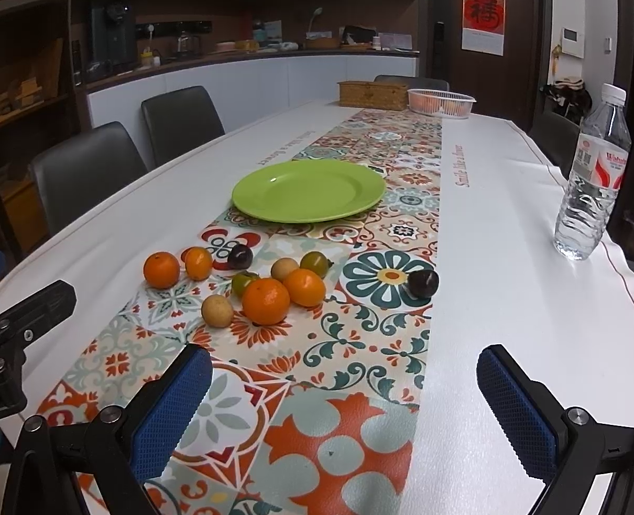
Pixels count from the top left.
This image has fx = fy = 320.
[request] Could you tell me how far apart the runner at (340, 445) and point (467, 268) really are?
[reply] 226 mm
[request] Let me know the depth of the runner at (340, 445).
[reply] 179 mm
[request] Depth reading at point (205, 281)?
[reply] 322 mm
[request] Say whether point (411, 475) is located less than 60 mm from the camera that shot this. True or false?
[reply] false
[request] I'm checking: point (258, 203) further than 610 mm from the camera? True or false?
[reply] false
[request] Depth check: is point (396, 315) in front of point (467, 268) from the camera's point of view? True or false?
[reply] true
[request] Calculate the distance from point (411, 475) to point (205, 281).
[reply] 260 mm
